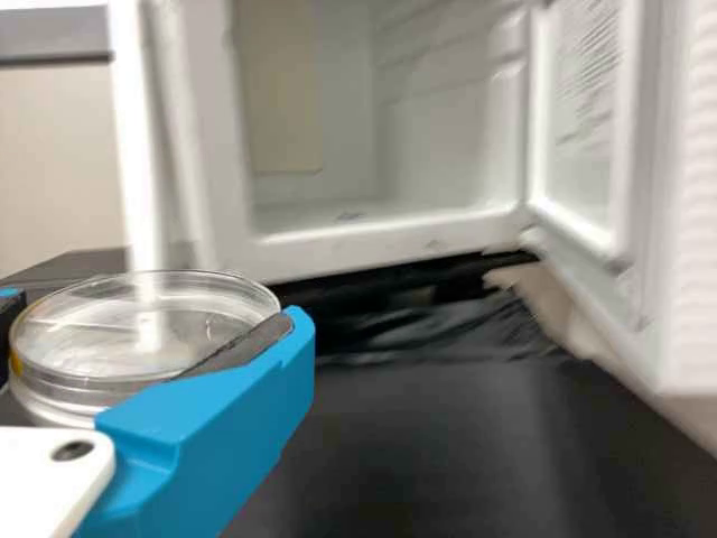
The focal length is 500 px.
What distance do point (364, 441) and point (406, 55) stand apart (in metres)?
0.493

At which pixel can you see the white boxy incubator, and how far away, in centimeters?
(326, 256), 40.7 centimeters

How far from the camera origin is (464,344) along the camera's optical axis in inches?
15.48

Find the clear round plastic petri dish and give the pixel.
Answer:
(102, 325)

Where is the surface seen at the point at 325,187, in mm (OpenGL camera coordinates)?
(-44, 109, -685)

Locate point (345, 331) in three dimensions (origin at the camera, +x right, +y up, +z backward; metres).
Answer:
(-0.011, -0.055, -0.438)

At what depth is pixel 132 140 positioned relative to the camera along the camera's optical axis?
38.2 cm

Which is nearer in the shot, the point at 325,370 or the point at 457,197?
the point at 325,370

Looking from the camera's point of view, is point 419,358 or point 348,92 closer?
point 419,358

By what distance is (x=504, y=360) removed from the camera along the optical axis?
35.1 centimetres

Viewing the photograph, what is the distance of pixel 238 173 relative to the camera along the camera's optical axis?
36.7 cm

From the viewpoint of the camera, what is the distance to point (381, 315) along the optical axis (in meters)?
0.455

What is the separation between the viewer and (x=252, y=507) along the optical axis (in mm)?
226

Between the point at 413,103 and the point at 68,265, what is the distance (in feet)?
1.858

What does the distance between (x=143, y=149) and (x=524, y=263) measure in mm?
350

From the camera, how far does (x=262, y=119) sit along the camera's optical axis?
2.095 ft

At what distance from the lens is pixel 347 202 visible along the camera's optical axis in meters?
0.647

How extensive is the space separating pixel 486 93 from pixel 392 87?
0.545 feet
